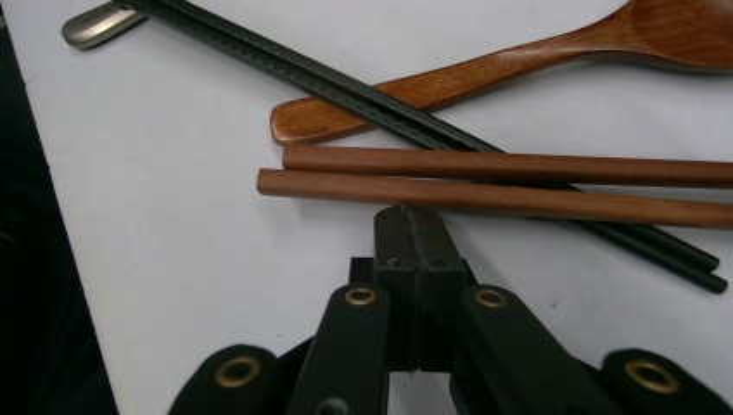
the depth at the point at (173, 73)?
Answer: Relative to the camera, the point at (173, 73) sits at a depth of 15.3 cm.
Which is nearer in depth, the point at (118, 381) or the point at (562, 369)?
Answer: Of the point at (118, 381) and the point at (562, 369), the lower depth value goes to the point at (562, 369).
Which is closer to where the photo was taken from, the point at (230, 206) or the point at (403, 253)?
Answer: From the camera's viewpoint, the closer of the point at (230, 206) and the point at (403, 253) is the point at (403, 253).
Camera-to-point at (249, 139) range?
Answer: Measured from the camera, the point at (249, 139) is 13.5 cm away.
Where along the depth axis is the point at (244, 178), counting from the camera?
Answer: The point at (244, 178) sits 12.9 cm from the camera.
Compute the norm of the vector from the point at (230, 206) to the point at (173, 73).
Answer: As the crow flies, the point at (230, 206) to the point at (173, 73) is 6.9 cm.
